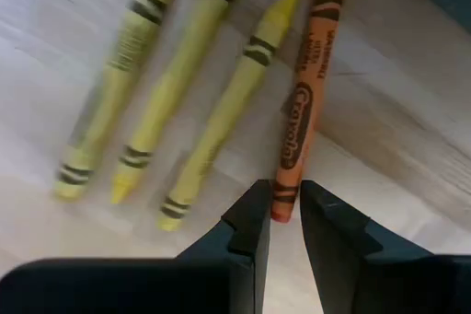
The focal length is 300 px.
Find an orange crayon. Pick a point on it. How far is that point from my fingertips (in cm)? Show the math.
Where the fingertips would meet: at (291, 197), depth ≈ 10.9 cm
Orange crayon: at (299, 120), depth ≈ 10.1 cm
Ahead = object depth − fingertip depth = 10.1 − 10.9 = -0.8 cm
Right of the fingertips ≈ 0.2 cm
Down from the fingertips ≈ -2.7 cm
Straight-line distance = √(ahead² + right² + down²) = √((-0.8)² + 0.2² + (-2.7)²) = 2.8 cm
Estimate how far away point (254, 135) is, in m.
0.109
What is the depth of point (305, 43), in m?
0.097
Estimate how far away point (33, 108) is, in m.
0.105
